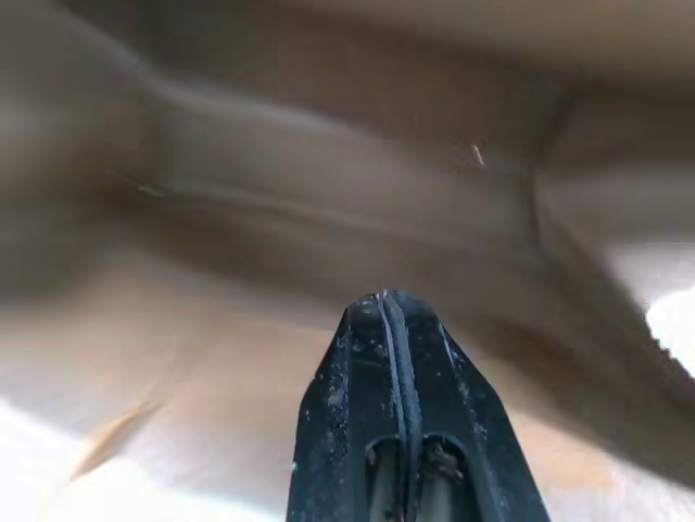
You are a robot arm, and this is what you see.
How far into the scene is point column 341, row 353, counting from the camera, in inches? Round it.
roughly 3 in
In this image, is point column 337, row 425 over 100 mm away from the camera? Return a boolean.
false
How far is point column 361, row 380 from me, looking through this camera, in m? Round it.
roughly 0.07 m
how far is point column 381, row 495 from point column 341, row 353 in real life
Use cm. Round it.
roughly 2 cm
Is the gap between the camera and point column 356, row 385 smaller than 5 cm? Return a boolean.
false
